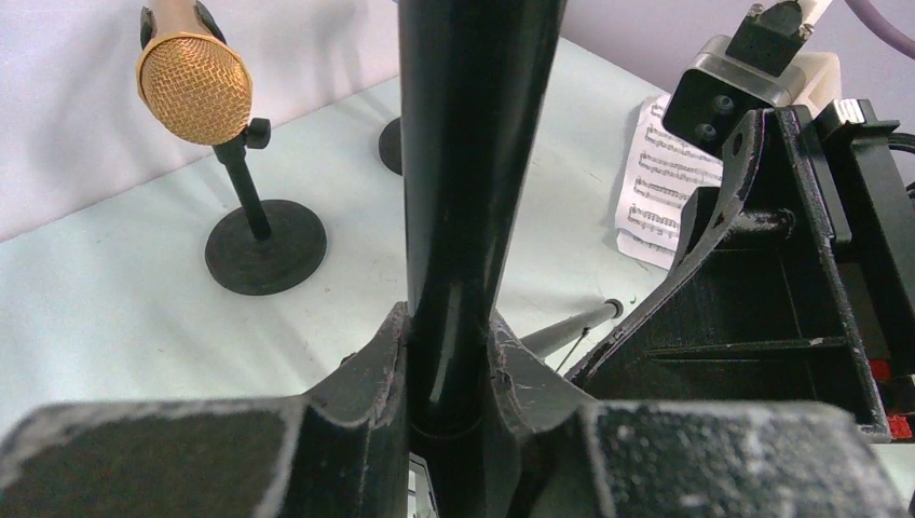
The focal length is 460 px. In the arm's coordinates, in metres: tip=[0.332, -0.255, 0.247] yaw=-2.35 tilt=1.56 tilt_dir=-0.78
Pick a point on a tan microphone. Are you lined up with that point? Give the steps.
Tan microphone: pixel (192, 72)
Spot straight below the gripper: (436, 493)
Gap right in the image ≈ -0.119 m
Gap up in the image ≈ 0.116 m
Image right, in the arm's axes = (cos(yaw), sin(yaw)) = (cos(-2.35), sin(-2.35)) = (-0.703, -0.711)
Image up, in the arm's axes = (-sin(yaw), cos(yaw)) = (0.711, -0.703)
Move = gap right × image right + gap up × image up = -0.119 × (-0.703, -0.711) + 0.116 × (0.711, -0.703) = (0.166, 0.003) m
New position = tip + move = (0.332, -0.255) + (0.166, 0.003) = (0.498, -0.252) m
Distance to move = √(0.166² + 0.003²) = 0.166 m
Lined up (within 0.02 m)? 0.166 ≥ 0.02, so no
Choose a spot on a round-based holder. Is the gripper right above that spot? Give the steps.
Round-based holder: pixel (258, 267)
Spot straight below the gripper: (436, 493)
Gap right in the image ≈ -0.171 m
Gap up in the image ≈ 0.188 m
Image right, in the arm's axes = (cos(yaw), sin(yaw)) = (cos(-2.35), sin(-2.35)) = (-0.703, -0.711)
Image up, in the arm's axes = (-sin(yaw), cos(yaw)) = (0.711, -0.703)
Move = gap right × image right + gap up × image up = -0.171 × (-0.703, -0.711) + 0.188 × (0.711, -0.703) = (0.254, -0.011) m
New position = tip + move = (0.332, -0.255) + (0.254, -0.011) = (0.586, -0.266) m
Distance to move = √(0.254² + (-0.011)²) = 0.254 m
Lined up (within 0.02 m)? 0.254 ≥ 0.02, so no
